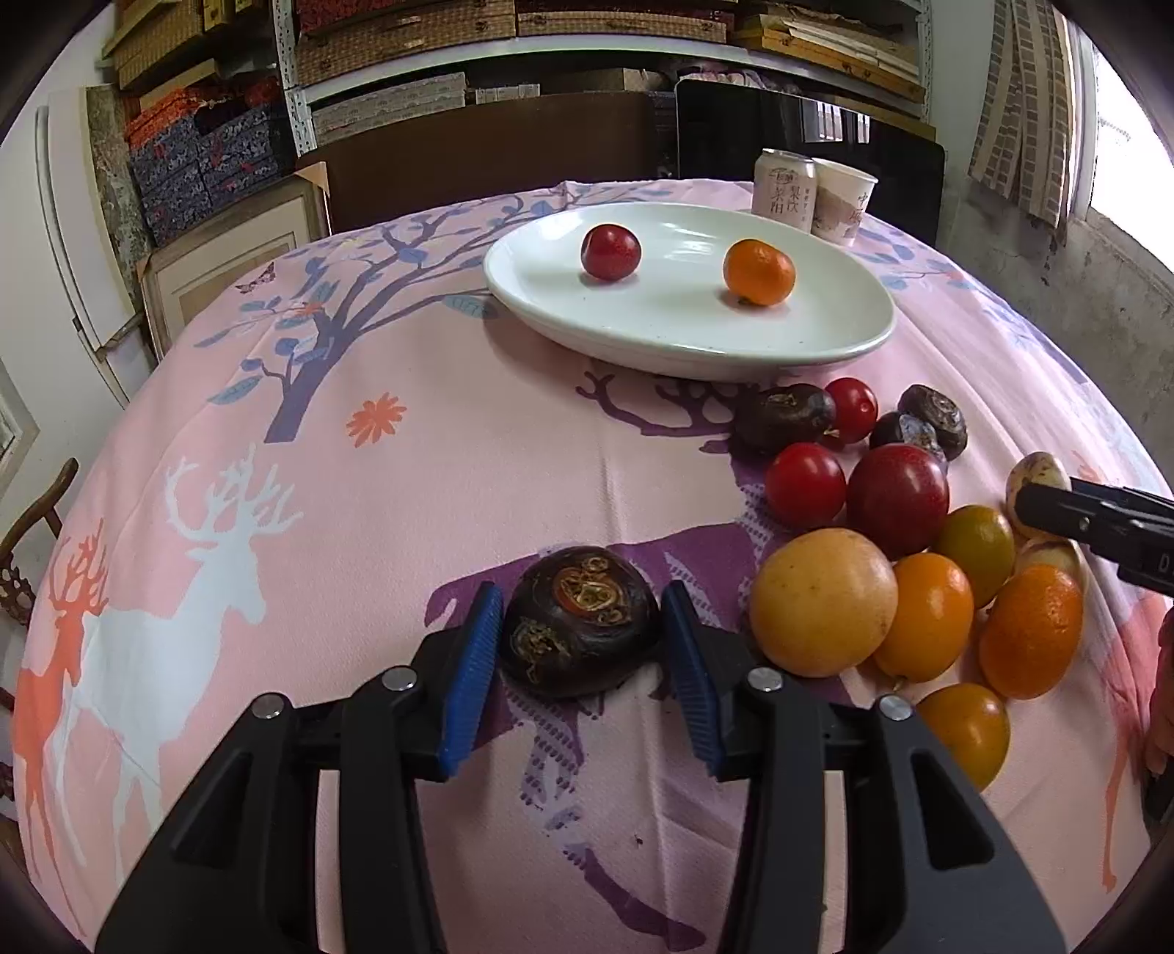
Reading the scene left to right like a line of text, which comes first, the red fruit located at (899, 492) or the dark wrinkled fruit located at (580, 624)?
Answer: The dark wrinkled fruit.
Scanning the image column by column from left to right, which do you reach first, the dark wrinkled fruit located at (580, 624) or the red fruit located at (899, 492)?
Answer: The dark wrinkled fruit.
